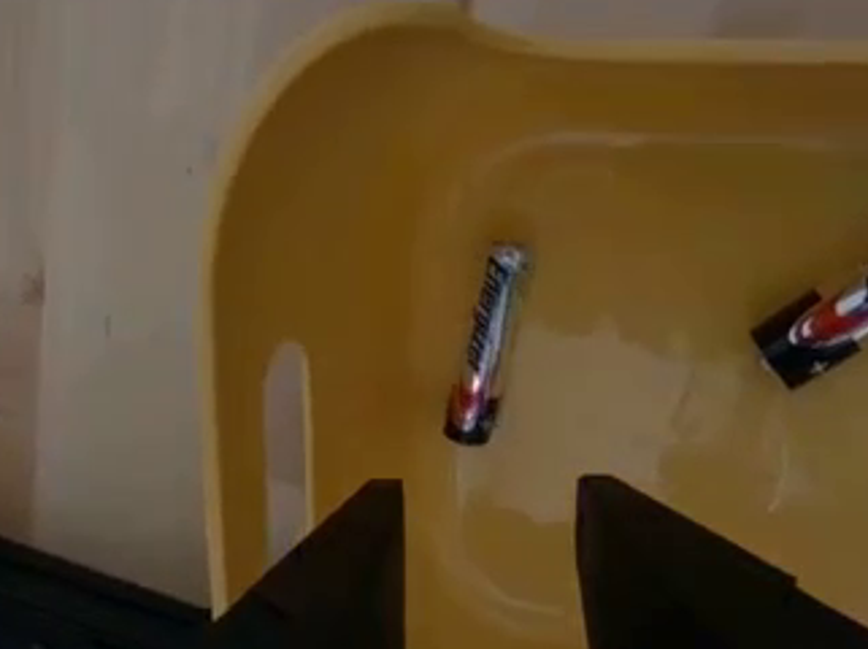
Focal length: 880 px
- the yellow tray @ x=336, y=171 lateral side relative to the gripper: Left
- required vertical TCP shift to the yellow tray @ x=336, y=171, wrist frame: Up by 37 mm
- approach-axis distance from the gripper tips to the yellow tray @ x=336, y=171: 44 mm
